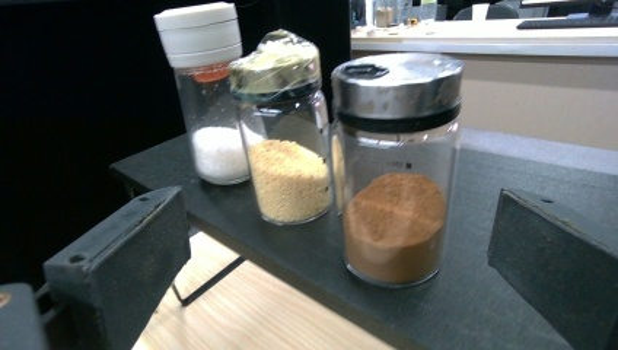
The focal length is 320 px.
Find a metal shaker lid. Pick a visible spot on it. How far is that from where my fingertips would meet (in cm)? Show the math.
Where the fingertips would meet: at (333, 193), depth ≈ 11.2 cm
Metal shaker lid: at (394, 86), depth ≈ 11.6 cm
Ahead = object depth − fingertip depth = 11.6 − 11.2 = 0.4 cm
Right of the fingertips ≈ 2.3 cm
Down from the fingertips ≈ -3.9 cm
Straight-line distance = √(ahead² + right² + down²) = √(0.4² + 2.3² + (-3.9)²) = 4.5 cm
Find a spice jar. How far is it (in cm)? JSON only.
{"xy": [276, 76], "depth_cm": 17.3}
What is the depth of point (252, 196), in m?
0.260
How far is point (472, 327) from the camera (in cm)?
14.2
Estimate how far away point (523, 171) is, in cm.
24.6
